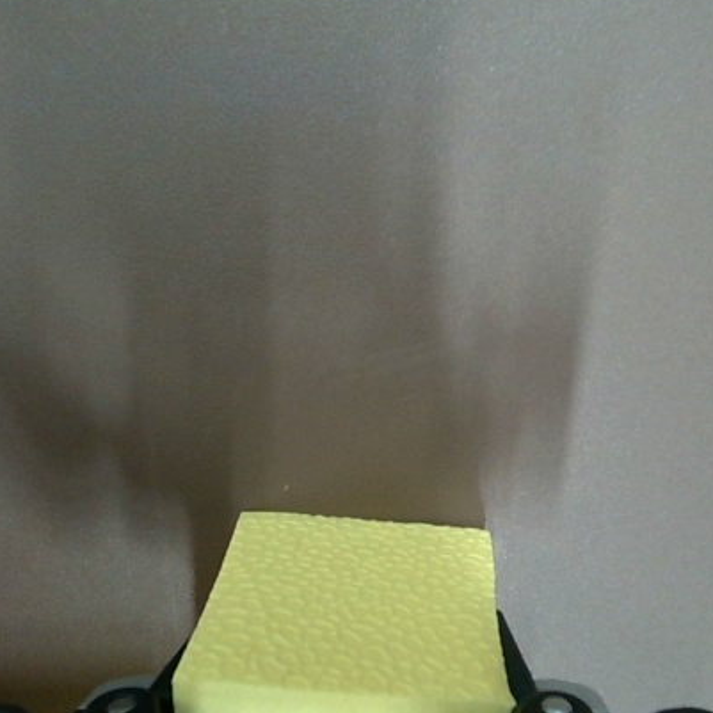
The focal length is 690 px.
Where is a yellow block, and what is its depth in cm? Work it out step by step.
Pixel: (340, 685)
Edge pixels: (176, 670), (502, 670)
Size in the image = 502 - 176 = 326 px
True size: about 5.6 cm
Distance = focal length * true size / size in the image = 690 * 5.6 / 326 = 11.9 cm
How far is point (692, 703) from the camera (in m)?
0.189
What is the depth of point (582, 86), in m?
0.139
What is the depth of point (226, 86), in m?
0.135
